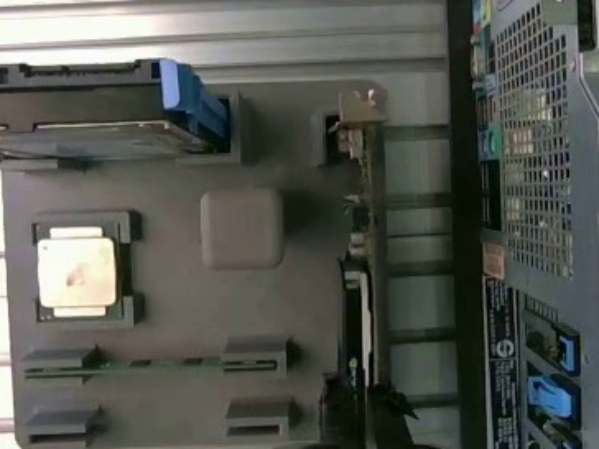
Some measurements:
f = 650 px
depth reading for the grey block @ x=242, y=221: 9 inches
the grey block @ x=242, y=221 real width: 1 inch
